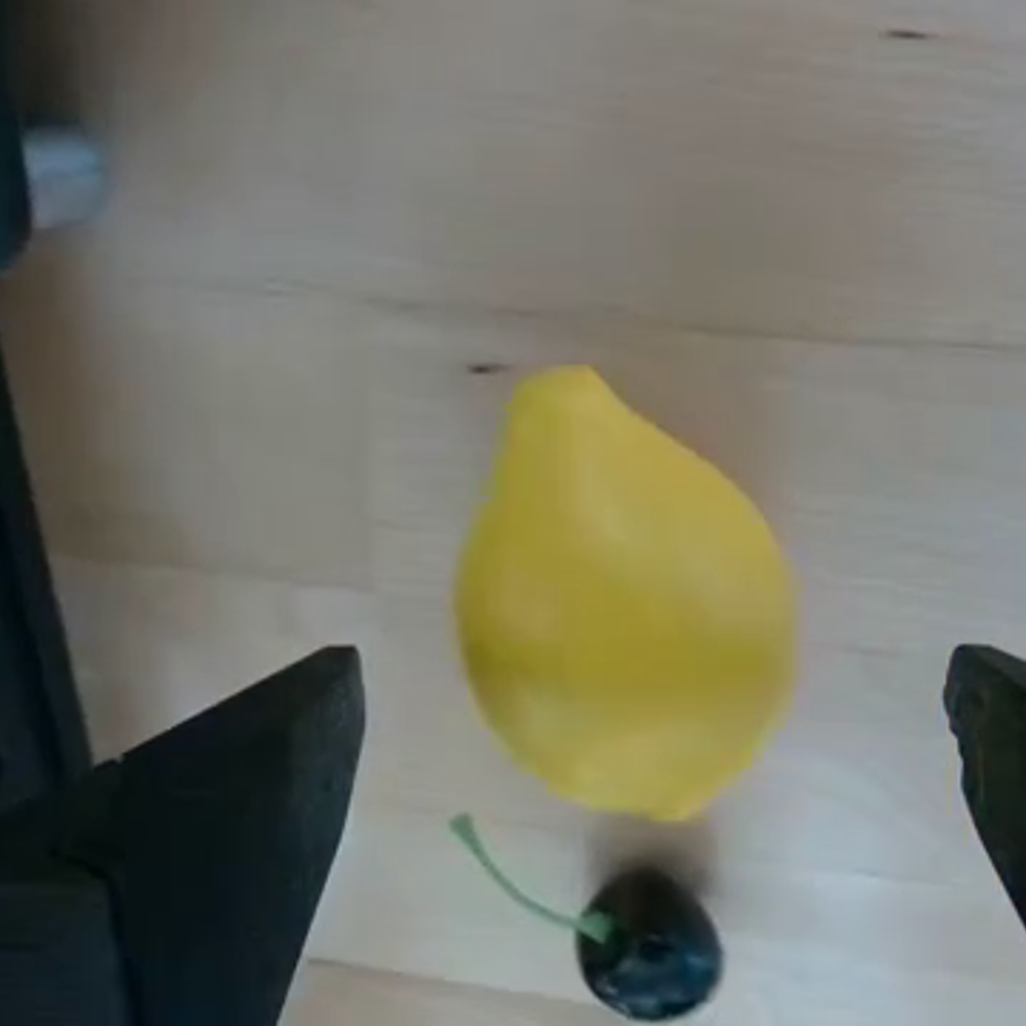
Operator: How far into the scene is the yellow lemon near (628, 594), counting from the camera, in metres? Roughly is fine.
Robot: 0.11 m
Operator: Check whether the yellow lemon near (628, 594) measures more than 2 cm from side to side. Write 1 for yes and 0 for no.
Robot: 1
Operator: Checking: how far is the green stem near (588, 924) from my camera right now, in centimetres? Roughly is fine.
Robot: 16 cm
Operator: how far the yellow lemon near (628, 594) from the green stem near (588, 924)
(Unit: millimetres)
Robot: 80 mm
